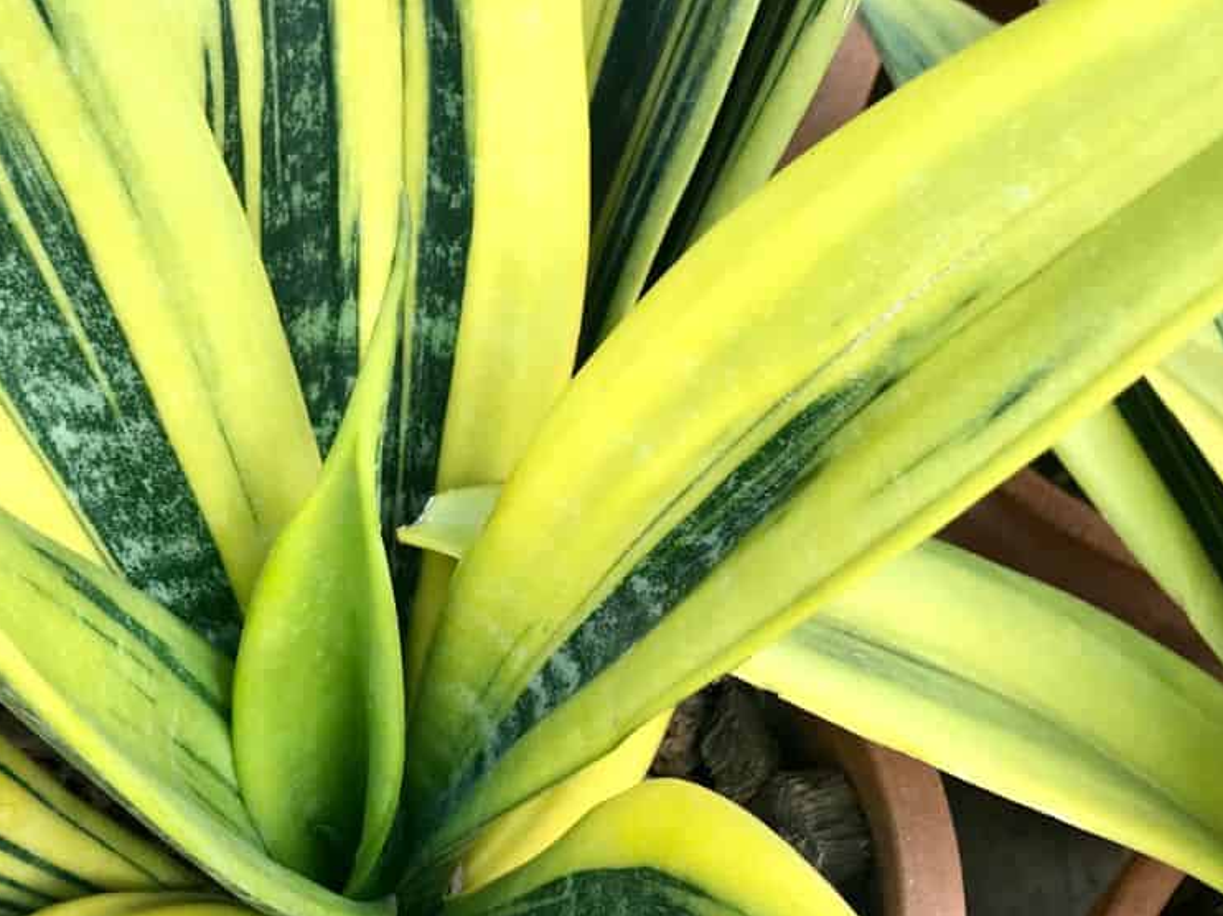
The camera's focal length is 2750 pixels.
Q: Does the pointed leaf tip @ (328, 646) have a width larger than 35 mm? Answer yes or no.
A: No
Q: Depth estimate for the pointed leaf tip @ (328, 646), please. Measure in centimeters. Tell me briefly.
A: The depth of the pointed leaf tip @ (328, 646) is 38.2 cm.
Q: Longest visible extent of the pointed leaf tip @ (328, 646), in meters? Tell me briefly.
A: The true length of the pointed leaf tip @ (328, 646), not its pixel size, is 0.091 m.
